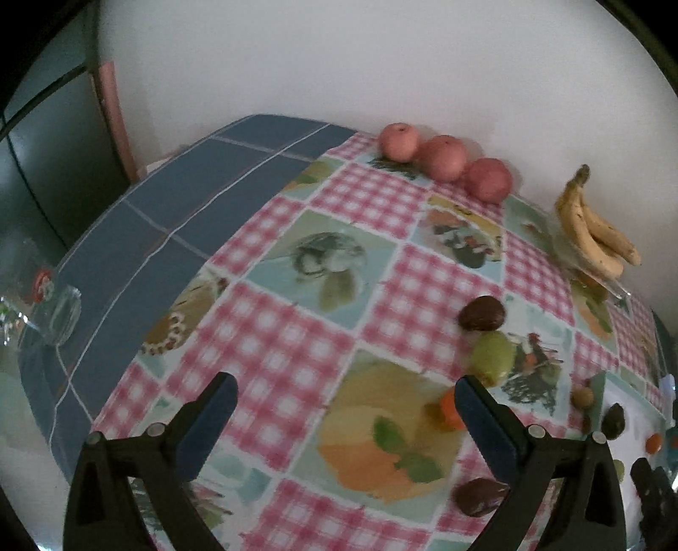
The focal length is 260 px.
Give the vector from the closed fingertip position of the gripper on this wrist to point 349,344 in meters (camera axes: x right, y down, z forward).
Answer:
(0.006, 0.004, 0.083)

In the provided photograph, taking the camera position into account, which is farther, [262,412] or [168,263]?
[168,263]

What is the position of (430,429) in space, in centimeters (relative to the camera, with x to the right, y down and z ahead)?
(6.9, 10.4, 18.0)

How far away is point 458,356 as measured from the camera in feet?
0.704

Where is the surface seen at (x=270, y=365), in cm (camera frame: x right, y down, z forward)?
(-5.9, 5.4, 19.8)

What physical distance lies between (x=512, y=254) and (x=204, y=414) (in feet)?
1.171

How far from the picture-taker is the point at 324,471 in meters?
0.158

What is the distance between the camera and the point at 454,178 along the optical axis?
347 mm

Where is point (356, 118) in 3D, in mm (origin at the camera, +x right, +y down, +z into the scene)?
(26, -356, 428)

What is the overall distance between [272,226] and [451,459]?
289mm

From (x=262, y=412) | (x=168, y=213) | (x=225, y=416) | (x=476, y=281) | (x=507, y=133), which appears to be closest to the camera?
(x=225, y=416)

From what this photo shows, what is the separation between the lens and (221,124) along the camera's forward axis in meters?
0.553

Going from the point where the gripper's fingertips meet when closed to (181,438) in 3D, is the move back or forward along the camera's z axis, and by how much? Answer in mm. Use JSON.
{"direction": "back", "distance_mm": 72}

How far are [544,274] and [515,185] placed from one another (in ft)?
0.693

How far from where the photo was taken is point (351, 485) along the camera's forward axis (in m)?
0.154

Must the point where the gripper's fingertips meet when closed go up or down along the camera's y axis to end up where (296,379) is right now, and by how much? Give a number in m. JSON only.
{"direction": "down", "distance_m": 0.029}

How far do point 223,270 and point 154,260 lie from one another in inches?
3.89

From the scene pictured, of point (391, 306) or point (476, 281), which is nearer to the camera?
point (391, 306)

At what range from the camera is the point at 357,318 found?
0.227 m

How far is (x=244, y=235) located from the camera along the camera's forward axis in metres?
0.269

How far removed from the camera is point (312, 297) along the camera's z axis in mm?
234

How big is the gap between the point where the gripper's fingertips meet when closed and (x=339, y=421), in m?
0.076

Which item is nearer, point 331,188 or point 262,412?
point 262,412

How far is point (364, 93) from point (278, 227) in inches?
13.54

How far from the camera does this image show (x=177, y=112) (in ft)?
1.850

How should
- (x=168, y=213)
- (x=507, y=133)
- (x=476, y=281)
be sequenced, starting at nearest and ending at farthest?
1. (x=476, y=281)
2. (x=168, y=213)
3. (x=507, y=133)

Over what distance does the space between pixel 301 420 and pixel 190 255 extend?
0.675ft
